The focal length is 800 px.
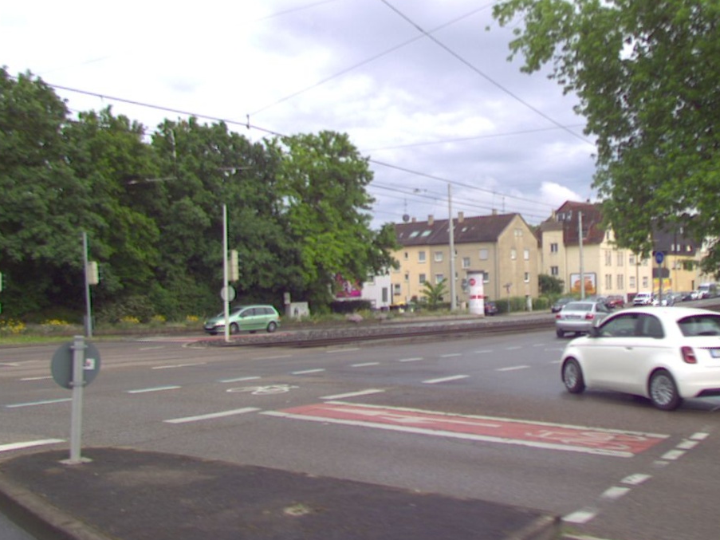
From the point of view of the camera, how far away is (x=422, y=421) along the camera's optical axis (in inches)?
407

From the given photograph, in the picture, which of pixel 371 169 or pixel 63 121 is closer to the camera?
pixel 63 121

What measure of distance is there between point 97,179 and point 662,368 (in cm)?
3731

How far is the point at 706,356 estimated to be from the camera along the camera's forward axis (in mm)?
10693

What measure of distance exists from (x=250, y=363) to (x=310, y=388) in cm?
687

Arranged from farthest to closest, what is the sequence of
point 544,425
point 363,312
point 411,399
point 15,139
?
point 363,312 > point 15,139 > point 411,399 > point 544,425

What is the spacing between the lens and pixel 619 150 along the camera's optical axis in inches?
843

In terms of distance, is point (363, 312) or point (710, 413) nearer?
point (710, 413)

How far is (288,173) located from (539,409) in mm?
49960

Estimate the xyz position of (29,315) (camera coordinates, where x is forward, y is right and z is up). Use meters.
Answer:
(42.55, -16.93, -2.32)

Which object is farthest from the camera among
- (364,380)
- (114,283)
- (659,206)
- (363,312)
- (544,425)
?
(363,312)

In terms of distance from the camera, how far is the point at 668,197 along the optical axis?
18296 mm

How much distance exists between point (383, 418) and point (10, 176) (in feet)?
117

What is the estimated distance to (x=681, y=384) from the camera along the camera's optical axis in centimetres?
1104

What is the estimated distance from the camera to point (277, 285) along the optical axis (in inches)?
2152

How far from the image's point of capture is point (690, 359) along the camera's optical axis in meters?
10.9

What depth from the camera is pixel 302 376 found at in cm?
1682

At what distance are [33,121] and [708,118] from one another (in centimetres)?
3387

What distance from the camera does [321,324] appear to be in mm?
54509

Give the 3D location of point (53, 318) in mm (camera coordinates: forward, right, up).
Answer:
(44005, -16270, -2543)

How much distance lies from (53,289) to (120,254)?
4.91 m

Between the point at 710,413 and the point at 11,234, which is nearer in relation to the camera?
the point at 710,413

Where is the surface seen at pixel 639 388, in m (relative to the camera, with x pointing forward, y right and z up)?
(11.91, 4.31, -1.78)
